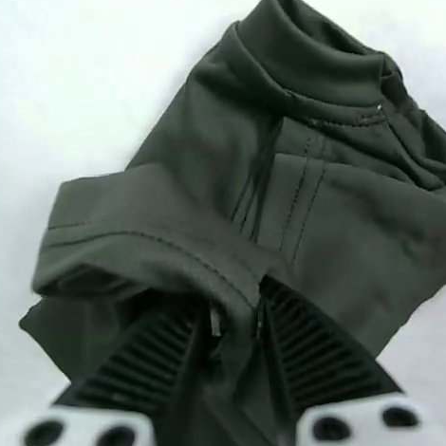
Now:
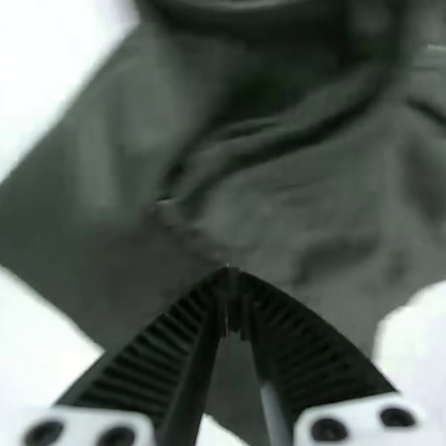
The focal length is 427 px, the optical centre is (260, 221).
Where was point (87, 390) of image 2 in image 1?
on the gripper
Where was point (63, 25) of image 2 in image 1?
[100, 139]
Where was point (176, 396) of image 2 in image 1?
on the gripper
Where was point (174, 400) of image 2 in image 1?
on the gripper
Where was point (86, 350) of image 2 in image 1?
hidden
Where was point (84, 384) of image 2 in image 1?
on the gripper
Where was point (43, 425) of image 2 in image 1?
on the gripper
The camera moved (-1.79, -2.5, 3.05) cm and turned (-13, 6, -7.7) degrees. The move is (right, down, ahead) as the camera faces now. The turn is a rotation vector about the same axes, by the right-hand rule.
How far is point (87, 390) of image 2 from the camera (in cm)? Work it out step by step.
Match in image 1: it moves with the camera, so can't triangulate
Depth ≈ 8.3 cm
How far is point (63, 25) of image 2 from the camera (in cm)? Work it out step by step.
Match in image 1: (100, 139)
Lens distortion: small
Without the rotation = (100, 139) rotated by (13, -6, 7.7) degrees = (52, -2)
Shift in y = -2 − 25 = -27 px
Pixels from centre = -2 − 221 = -223 px
Depth = (focal length × move down − pixels from centre × move ahead) ÷ shift = (427 × (-2.5) − (-223) × 3.05) ÷ (-27) = (-1067.5 − (-680.15)) ÷ (-27) = -387.35 ÷ (-27) = 14.3 cm
